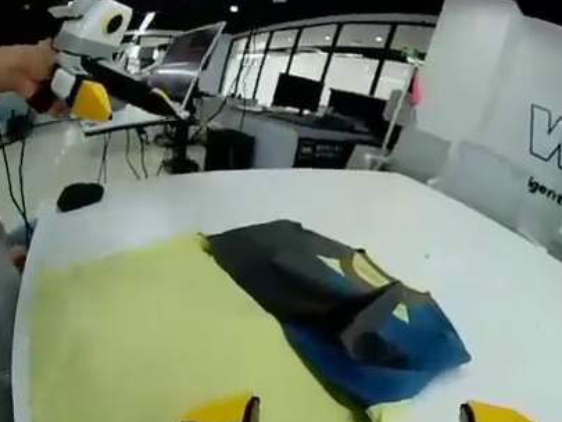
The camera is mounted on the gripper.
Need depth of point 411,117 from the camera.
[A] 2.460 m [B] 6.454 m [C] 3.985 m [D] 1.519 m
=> A
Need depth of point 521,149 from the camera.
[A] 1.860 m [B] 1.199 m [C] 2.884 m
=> A
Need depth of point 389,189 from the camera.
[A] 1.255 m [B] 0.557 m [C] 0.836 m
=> C
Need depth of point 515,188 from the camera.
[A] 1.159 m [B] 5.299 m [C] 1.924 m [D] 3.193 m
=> A
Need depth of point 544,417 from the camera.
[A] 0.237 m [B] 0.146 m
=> B
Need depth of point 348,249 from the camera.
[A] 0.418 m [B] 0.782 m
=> A
